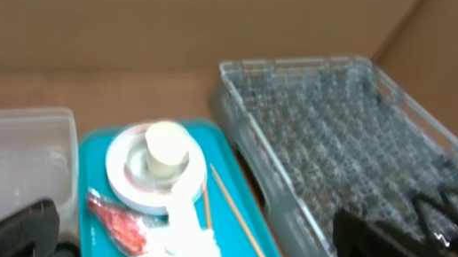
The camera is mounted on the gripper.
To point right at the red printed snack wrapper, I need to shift 4.3 in to the left and 11.4 in down.
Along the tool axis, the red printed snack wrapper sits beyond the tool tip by 10.4 in.
